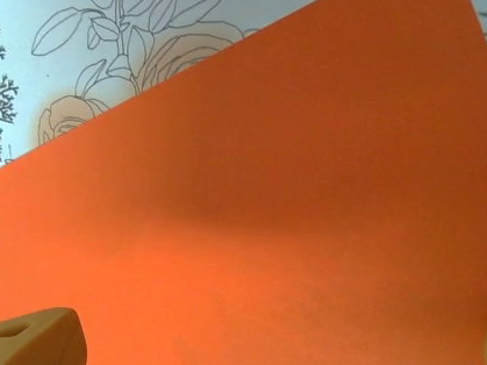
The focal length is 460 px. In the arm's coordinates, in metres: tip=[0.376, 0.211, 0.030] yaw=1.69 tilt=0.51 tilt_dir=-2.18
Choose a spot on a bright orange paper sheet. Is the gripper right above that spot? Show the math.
Bright orange paper sheet: at (286, 240)
Spot straight below the gripper: (311, 301)
Gap right in the picture ≈ -0.005 m
Gap up in the picture ≈ 0.015 m
Picture right, in the arm's axes = (cos(yaw), sin(yaw)) = (cos(1.69), sin(1.69)) = (-0.119, 0.993)
Picture up, in the arm's axes = (-sin(yaw), cos(yaw)) = (-0.993, -0.119)
Move = gap right × picture right + gap up × picture up = -0.005 × (-0.119, 0.993) + 0.015 × (-0.993, -0.119) = (-0.014, -0.007) m
Goal = tip + move = (0.376, 0.211) + (-0.014, -0.007) = (0.362, 0.204) m
Distance to move = √((-0.014)² + (-0.007)²) = 0.016 m
Lined up (within 0.02 m)? 0.016 < 0.02, so yes
